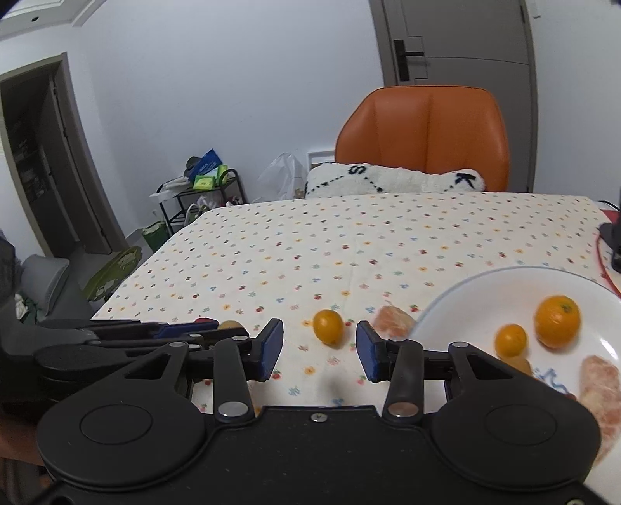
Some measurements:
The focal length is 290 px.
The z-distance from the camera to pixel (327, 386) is 7.4 inches.
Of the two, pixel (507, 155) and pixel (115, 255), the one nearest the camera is pixel (507, 155).
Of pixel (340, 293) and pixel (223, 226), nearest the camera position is pixel (340, 293).
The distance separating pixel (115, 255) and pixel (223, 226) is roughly 103.0 inches.
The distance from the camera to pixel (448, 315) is 7.0 inches.
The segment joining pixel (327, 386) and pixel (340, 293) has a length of 3.9 inches.
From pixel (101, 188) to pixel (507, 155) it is 112.5 inches.
